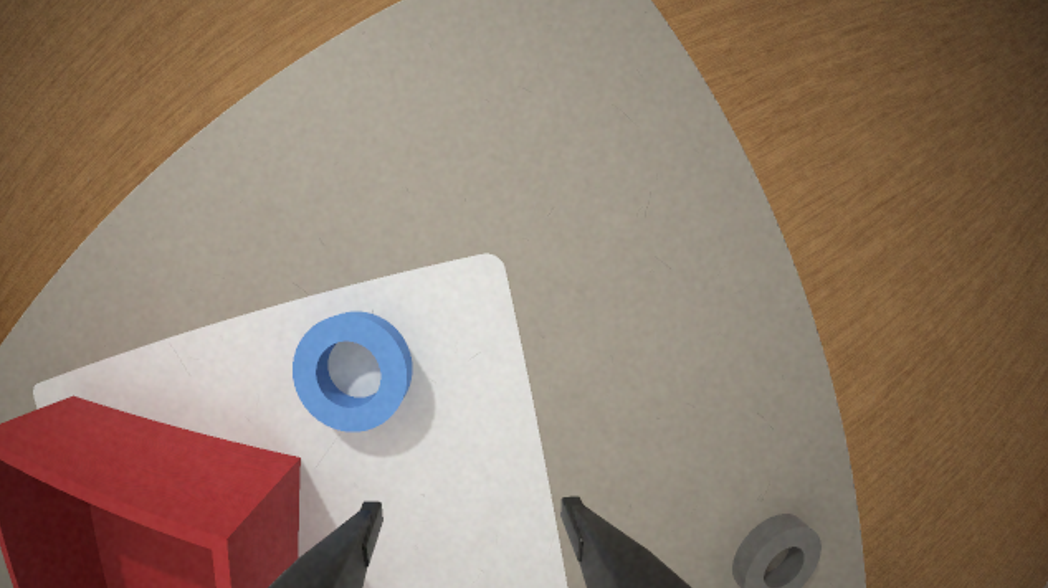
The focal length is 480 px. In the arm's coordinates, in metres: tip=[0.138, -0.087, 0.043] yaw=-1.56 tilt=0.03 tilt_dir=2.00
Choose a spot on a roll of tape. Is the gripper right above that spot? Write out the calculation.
Roll of tape: at (324, 388)
Going straight down, the gripper lands at: (475, 417)
Error right in the image ≈ -0.074 m
Error up in the image ≈ 0.019 m
Image right, in the arm's axes = (cos(yaw), sin(yaw)) = (cos(-1.56), sin(-1.56)) = (0.011, -1.000)
Image up, in the arm's axes = (-sin(yaw), cos(yaw)) = (1.000, 0.011)
Move = error right × image right + error up × image up = -0.074 × (0.011, -1.000) + 0.019 × (1.000, 0.011) = (0.018, 0.074) m
Goal = tip + move = (0.138, -0.087) + (0.018, 0.074) = (0.156, -0.013) m
Length of the move = √(0.018² + 0.074²) = 0.076 m
Lined up (within 0.02 m)? 0.076 ≥ 0.02, so no
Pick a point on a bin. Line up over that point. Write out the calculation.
Bin: at (126, 562)
Going straight down, the gripper lands at: (475, 417)
Error right in the image ≈ -0.257 m
Error up in the image ≈ -0.116 m
Image right, in the arm's axes = (cos(yaw), sin(yaw)) = (cos(-1.56), sin(-1.56)) = (0.011, -1.000)
Image up, in the arm's axes = (-sin(yaw), cos(yaw)) = (1.000, 0.011)
Move = error right × image right + error up × image up = -0.257 × (0.011, -1.000) + (-0.116) × (1.000, 0.011) = (-0.119, 0.256) m
Goal = tip + move = (0.138, -0.087) + (-0.119, 0.256) = (0.019, 0.169) m
Length of the move = √((-0.119)² + 0.256²) = 0.282 m
Already lined up (within 0.02 m)? 0.282 ≥ 0.02, so no
